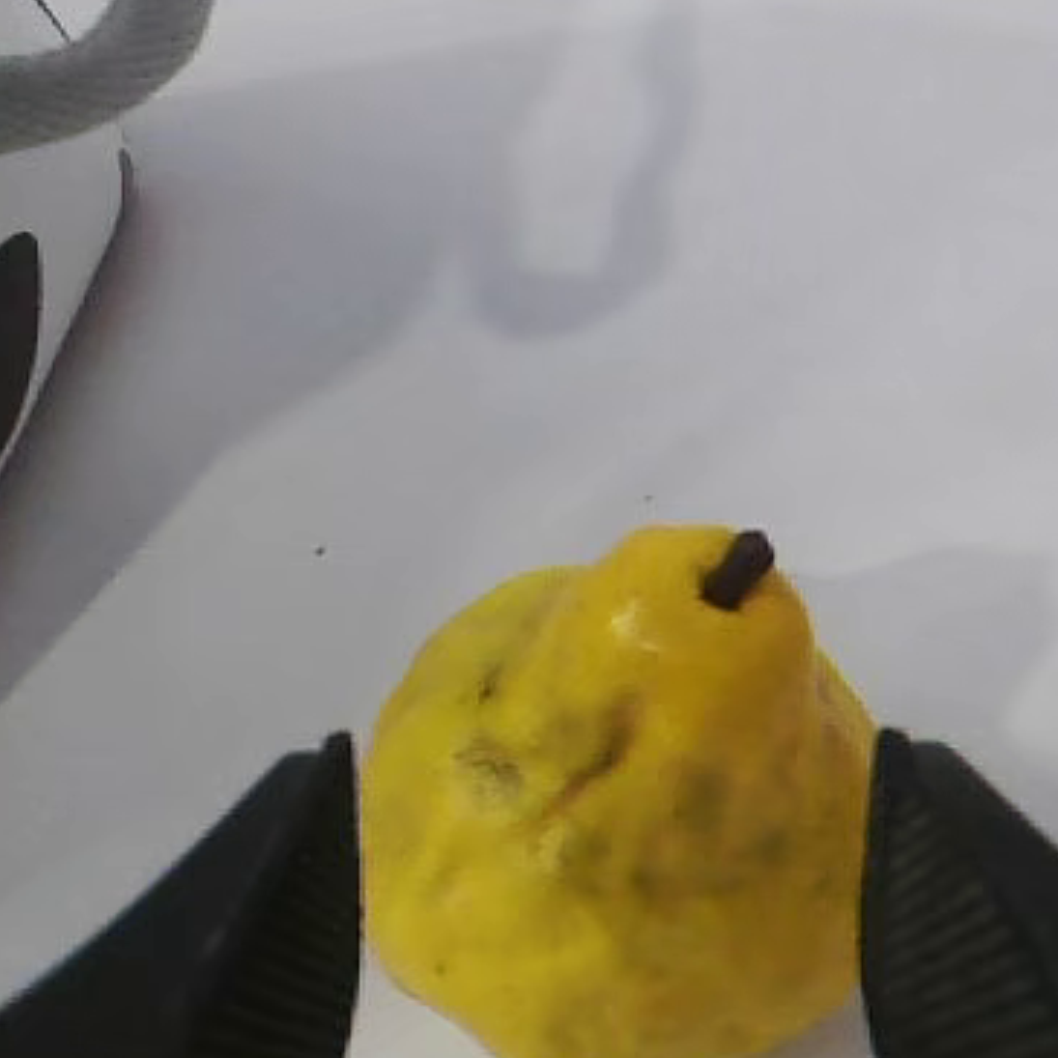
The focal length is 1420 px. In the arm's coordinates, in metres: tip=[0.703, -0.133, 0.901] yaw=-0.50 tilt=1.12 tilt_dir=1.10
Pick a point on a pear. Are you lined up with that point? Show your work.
Pear: pixel (618, 807)
Going straight down, the gripper lands at: (634, 1050)
Error right in the picture: about 0.000 m
Error up in the picture: about 0.017 m
Picture right, in the arm's axes = (cos(yaw), sin(yaw)) = (cos(-0.50), sin(-0.50)) = (0.878, -0.479)
Picture up, in the arm's axes = (-sin(yaw), cos(yaw)) = (0.479, 0.878)
Move = error right * picture right + error up * picture up = 0.000 * (0.878, -0.479) + 0.017 * (0.479, 0.878) = (0.008, 0.015) m
Target = tip + move = (0.703, -0.133) + (0.008, 0.015) = (0.711, -0.118) m
Distance to move = sqrt(0.008^2 + 0.015^2) = 0.017 m
Lined up (within 0.02 m)? 0.017 < 0.02, so yes
